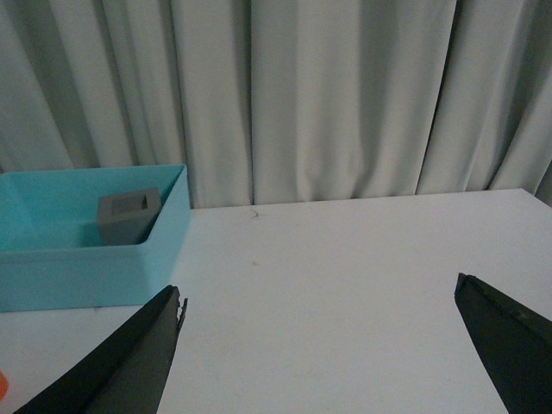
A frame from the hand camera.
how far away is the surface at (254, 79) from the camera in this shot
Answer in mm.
The camera is 547 mm from the surface at (254, 79).
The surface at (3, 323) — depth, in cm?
44.1 cm or so.
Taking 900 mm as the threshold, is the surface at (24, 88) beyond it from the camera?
Nope.
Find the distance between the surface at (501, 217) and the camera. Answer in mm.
617 mm.
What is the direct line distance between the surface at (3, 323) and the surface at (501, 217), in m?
Roughly 0.793 m in a straight line.
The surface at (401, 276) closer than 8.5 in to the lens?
Nope.
